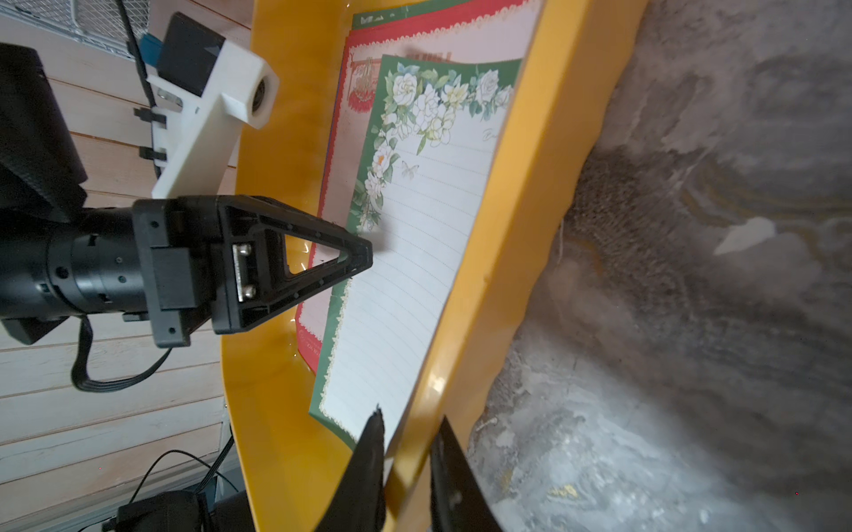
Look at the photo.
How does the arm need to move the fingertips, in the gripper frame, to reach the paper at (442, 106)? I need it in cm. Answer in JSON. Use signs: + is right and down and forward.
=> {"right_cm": 1.5, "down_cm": -8.7, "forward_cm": 10.4}
